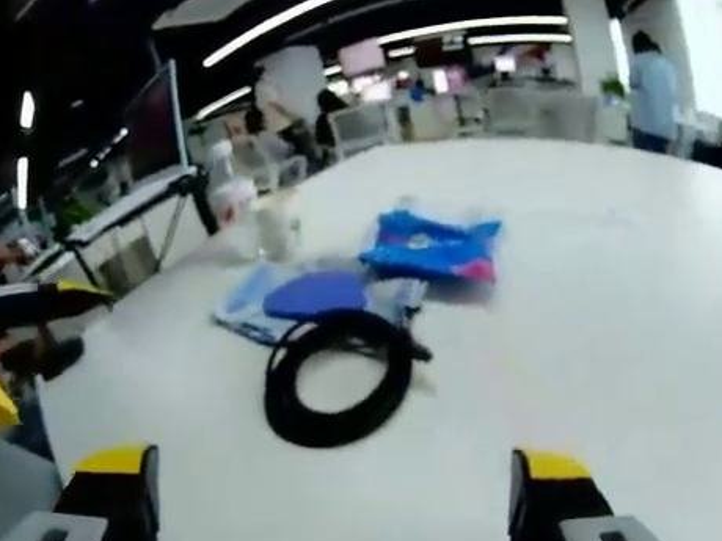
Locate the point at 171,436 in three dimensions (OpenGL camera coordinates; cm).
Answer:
(-14.6, -12.8, -20.4)

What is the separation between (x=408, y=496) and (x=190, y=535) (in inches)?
5.27

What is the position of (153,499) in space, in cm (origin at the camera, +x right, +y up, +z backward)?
(-5.6, -6.2, -6.2)

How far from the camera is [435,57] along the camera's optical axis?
2.76 meters

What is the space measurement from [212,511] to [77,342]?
0.42 m

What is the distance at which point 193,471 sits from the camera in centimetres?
17.5

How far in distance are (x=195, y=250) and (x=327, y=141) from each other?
247.3cm

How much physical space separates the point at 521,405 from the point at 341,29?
5.84 metres

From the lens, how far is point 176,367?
282mm

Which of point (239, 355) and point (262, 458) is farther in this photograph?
point (239, 355)

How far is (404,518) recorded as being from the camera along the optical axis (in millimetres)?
133

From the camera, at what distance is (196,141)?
14.952 ft

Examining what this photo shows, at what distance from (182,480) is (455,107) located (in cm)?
372.3

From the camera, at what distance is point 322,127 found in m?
2.74

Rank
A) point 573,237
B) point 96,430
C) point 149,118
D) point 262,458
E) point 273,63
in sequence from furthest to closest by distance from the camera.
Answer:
point 273,63 > point 149,118 > point 573,237 > point 96,430 > point 262,458

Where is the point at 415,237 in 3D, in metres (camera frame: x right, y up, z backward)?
(0.055, 0.034, -0.337)

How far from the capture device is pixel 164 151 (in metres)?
0.58

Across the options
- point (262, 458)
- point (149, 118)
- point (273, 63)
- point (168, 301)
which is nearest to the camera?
point (262, 458)

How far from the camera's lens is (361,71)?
3.07 m

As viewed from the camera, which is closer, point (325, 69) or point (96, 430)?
point (96, 430)

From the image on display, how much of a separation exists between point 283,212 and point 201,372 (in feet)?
0.73

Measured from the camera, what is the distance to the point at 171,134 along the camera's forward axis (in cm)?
54.5

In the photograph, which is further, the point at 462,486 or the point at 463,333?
the point at 463,333
